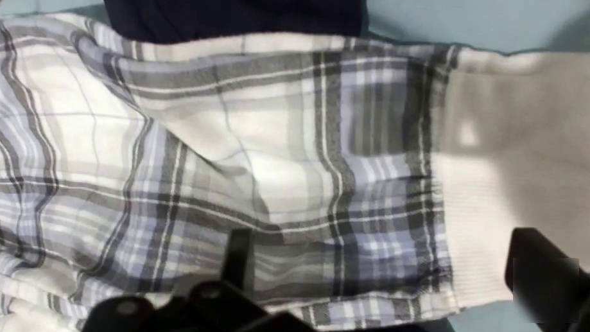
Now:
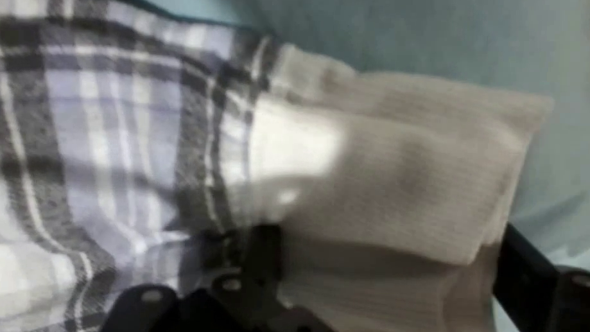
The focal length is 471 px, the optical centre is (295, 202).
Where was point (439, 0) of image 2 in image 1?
[558, 25]
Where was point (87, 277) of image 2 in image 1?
[339, 193]
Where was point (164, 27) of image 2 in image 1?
[397, 48]
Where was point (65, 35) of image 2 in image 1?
[352, 55]
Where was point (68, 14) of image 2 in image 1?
[352, 46]
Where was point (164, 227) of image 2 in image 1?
[386, 159]
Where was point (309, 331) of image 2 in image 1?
on the gripper
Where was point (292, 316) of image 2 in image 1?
on the gripper
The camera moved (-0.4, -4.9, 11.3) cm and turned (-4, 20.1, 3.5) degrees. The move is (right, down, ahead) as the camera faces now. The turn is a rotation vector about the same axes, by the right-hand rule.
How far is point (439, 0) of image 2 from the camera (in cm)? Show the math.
Match in image 1: (558, 25)
Lens distortion: small
Corrected for the turn = (558, 25) rotated by (4, -20.1, -3.5) degrees = (364, -1)
Disparity in x = 364 − 439 = -75 px
Pixels from centre = 364 − 295 = 69 px
Depth = (focal length × move right − pixels from centre × move ahead) ÷ disparity = (471 × (-0.4) − 69 × 11.3) ÷ (-75) = (-188.4 − 779.7) ÷ (-75) = -968.1 ÷ (-75) = 12.9 cm
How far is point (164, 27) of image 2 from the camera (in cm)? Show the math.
Match in image 1: (397, 48)
Lens distortion: small
Corrected for the turn = (397, 48) rotated by (4, -20.1, -3.5) degrees = (219, 11)
Disparity in x = 219 − 164 = 55 px
Pixels from centre = 219 − 295 = -76 px
Depth = (focal length × move right − pixels from centre × move ahead) ÷ disparity = (471 × (-0.4) − (-76) × 11.3) ÷ 55 = (-188.4 − (-858.8)) ÷ 55 = 670.4 ÷ 55 = 12.2 cm
